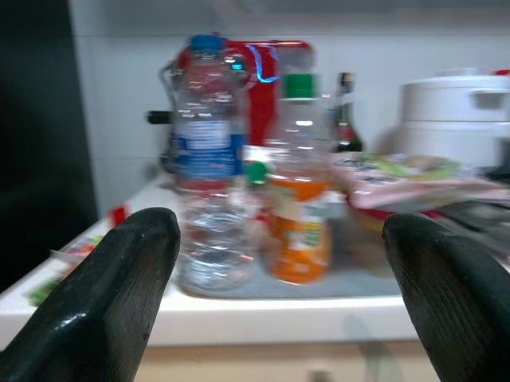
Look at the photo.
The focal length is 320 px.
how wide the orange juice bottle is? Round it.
0.05 m
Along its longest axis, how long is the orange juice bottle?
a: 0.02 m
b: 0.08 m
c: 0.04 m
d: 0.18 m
d
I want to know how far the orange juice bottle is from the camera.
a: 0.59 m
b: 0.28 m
b
